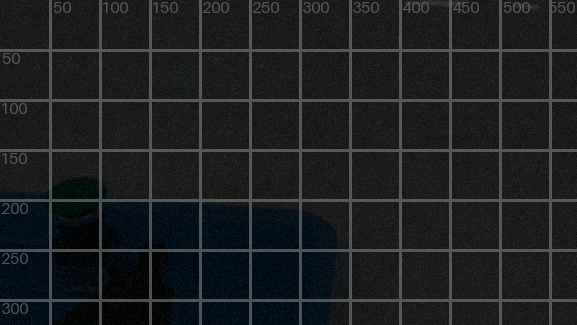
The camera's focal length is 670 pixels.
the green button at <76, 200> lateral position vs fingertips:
21 cm left
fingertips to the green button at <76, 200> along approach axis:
26 cm
